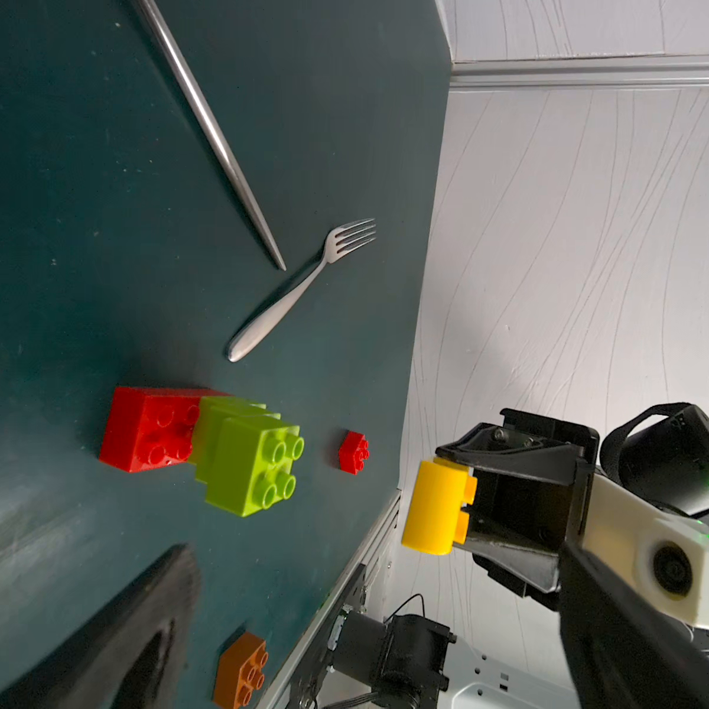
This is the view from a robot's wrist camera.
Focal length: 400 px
Suppose a lens blur is added that grows stronger with distance from the camera. Which of the fork at 353,234 or the lime green brick at 247,446 would be more blurred?
1) the lime green brick
2) the fork

2)

Would `dist(the lime green brick at 247,446) > dist(the fork at 353,234)` evaluate to true, with dist measured from the camera?
1) no
2) yes

1)

